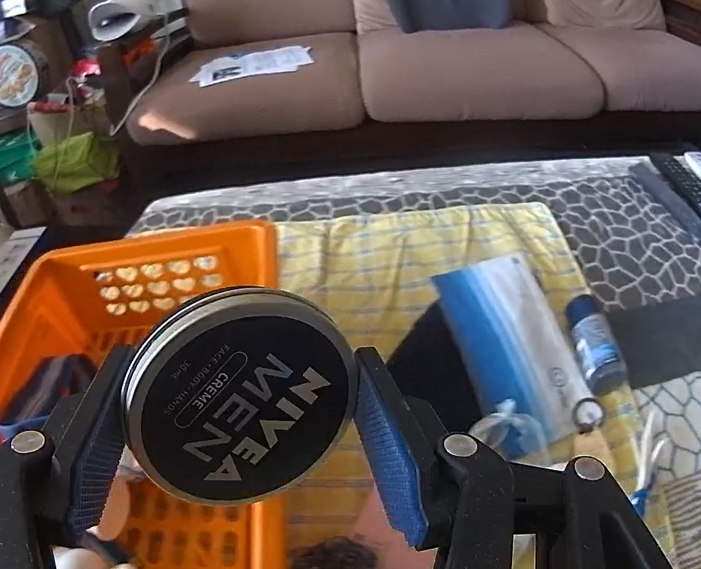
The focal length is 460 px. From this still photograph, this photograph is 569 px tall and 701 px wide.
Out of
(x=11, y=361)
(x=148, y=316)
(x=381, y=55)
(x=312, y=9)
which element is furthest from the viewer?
(x=312, y=9)

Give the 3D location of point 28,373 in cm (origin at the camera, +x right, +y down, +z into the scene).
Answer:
(-26.2, 8.3, 31.3)

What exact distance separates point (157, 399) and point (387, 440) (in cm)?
5.0

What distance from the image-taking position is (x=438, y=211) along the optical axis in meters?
0.55

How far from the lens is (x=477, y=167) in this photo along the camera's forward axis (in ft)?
2.06

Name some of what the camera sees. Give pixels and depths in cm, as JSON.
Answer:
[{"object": "tin", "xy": [241, 403], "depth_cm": 10.2}, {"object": "yellow checked cloth", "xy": [405, 245], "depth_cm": 50.7}, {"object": "grey pebble-patterned worktop", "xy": [630, 245], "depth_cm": 47.8}]

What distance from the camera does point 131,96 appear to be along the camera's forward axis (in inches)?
40.88

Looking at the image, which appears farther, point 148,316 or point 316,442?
point 148,316

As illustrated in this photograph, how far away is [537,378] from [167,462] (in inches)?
12.43

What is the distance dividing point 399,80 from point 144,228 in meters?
0.71

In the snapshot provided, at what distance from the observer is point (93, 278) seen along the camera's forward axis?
0.39 meters

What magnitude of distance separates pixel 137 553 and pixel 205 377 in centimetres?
24.4

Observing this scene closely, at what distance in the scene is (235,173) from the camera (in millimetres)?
1144

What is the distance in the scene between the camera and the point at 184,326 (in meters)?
0.09

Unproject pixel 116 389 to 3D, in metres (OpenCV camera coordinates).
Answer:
(-0.050, 0.025, 0.091)

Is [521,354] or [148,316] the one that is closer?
[521,354]

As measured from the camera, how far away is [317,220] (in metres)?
0.56

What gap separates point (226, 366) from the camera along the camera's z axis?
9.9cm
